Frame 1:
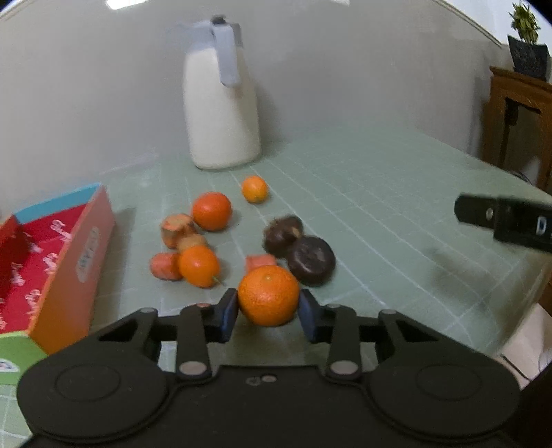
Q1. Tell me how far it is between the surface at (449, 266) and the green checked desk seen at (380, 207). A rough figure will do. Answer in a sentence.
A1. The real-world distance between the surface at (449, 266) and the green checked desk seen at (380, 207) is approximately 120 mm.

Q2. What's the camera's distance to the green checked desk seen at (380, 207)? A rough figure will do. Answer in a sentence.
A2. The green checked desk seen at (380, 207) has a depth from the camera of 290 mm.

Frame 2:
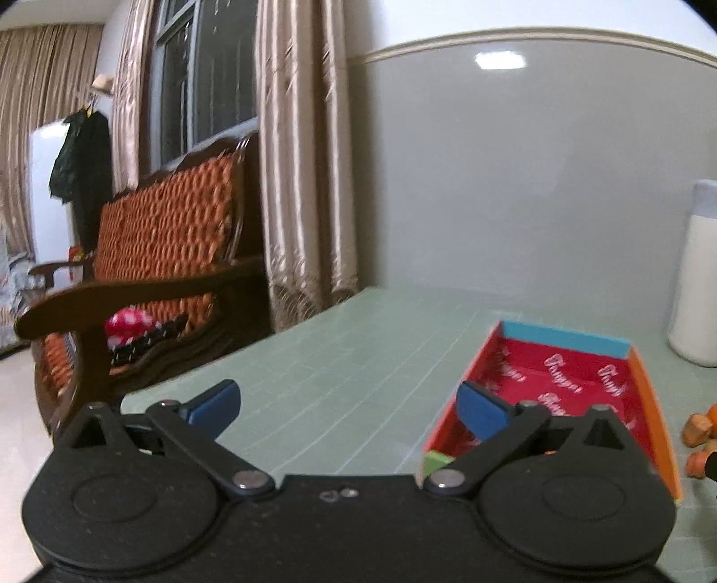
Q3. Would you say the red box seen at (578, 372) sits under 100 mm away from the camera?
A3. no

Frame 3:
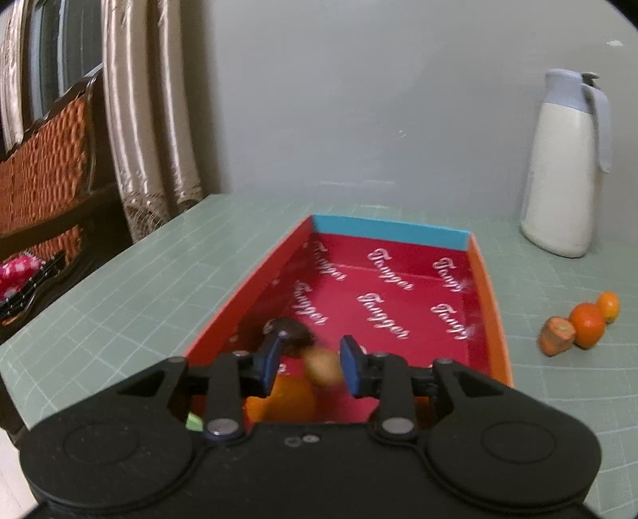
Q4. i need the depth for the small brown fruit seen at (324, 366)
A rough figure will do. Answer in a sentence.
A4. Seen from the camera, the small brown fruit seen at (324, 366) lies at a depth of 190 mm.

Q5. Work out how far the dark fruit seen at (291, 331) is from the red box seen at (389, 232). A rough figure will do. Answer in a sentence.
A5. From the dark fruit seen at (291, 331) to the red box seen at (389, 232) it is 150 mm.

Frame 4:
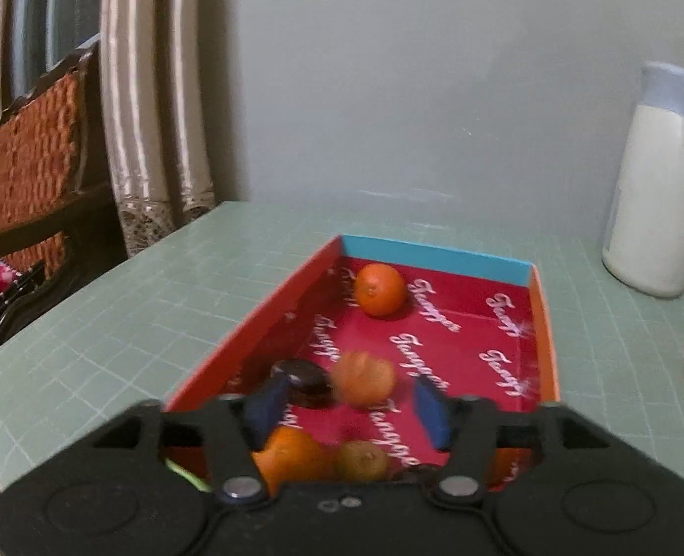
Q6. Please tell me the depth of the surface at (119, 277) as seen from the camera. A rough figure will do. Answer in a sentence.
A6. From where the picture was taken, the surface at (119, 277) is about 386 mm away.

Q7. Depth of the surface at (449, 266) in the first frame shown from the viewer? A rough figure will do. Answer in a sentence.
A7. The surface at (449, 266) in the first frame shown is at a depth of 190 mm.

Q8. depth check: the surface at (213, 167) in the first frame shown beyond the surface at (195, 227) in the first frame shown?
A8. yes

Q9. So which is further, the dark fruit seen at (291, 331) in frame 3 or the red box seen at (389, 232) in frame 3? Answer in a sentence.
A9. Of the pair the dark fruit seen at (291, 331) in frame 3 and the red box seen at (389, 232) in frame 3, the one farther out is the red box.

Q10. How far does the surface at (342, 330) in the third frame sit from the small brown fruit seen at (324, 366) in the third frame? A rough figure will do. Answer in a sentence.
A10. In the real scene, the small brown fruit seen at (324, 366) in the third frame and the surface at (342, 330) in the third frame are separated by 54 mm, point to point.

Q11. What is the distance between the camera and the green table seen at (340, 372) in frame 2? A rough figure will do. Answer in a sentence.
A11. From the lens, the green table seen at (340, 372) in frame 2 is about 379 mm away.

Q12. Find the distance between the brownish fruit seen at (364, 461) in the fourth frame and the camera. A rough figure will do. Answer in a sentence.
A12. The depth at the brownish fruit seen at (364, 461) in the fourth frame is 161 mm.

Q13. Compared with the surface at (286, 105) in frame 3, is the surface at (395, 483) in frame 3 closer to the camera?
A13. yes

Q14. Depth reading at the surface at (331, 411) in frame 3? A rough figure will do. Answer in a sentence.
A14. Seen from the camera, the surface at (331, 411) in frame 3 lies at a depth of 172 mm.

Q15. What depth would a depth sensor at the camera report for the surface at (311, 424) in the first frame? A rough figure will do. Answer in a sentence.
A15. The distance from the camera to the surface at (311, 424) in the first frame is 42 mm.

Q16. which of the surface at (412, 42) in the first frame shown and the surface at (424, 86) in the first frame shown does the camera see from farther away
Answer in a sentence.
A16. Comparing how far the surface at (412, 42) in the first frame shown and the surface at (424, 86) in the first frame shown are from the camera, the farther is the surface at (424, 86) in the first frame shown.

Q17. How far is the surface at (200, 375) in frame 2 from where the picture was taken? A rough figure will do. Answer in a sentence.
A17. The camera's distance to the surface at (200, 375) in frame 2 comes out to 364 mm.

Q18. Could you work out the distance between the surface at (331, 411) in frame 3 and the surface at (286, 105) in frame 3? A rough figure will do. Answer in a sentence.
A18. The actual distance between the surface at (331, 411) in frame 3 and the surface at (286, 105) in frame 3 is close to 530 mm.

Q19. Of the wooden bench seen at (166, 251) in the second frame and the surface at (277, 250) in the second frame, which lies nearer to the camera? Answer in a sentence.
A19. Checking the wooden bench seen at (166, 251) in the second frame against the surface at (277, 250) in the second frame, the one with less depth is the surface at (277, 250) in the second frame.

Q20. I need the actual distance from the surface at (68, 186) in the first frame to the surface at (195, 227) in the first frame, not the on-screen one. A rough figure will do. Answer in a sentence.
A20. The estimated distance from the surface at (195, 227) in the first frame to the surface at (68, 186) in the first frame is 445 mm.

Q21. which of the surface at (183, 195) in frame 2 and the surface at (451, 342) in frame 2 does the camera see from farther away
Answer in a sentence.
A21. As for the surface at (183, 195) in frame 2 and the surface at (451, 342) in frame 2, the farther away is the surface at (183, 195) in frame 2.

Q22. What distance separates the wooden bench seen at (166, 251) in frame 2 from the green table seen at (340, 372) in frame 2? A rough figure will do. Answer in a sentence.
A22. The straight-line distance between the wooden bench seen at (166, 251) in frame 2 and the green table seen at (340, 372) in frame 2 is 846 mm.

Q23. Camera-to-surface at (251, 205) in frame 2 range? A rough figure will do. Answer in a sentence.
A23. The surface at (251, 205) in frame 2 lies at roughly 756 mm from the camera.

